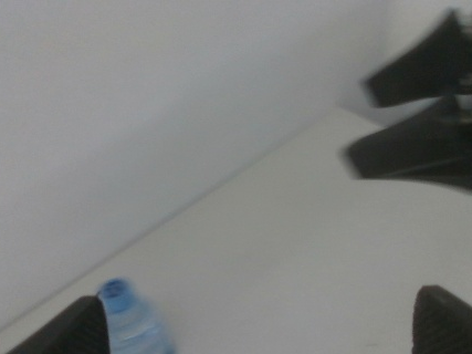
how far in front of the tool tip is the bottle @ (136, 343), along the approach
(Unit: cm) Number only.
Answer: 33.5
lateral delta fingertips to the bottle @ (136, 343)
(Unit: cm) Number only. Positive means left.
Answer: 11.7
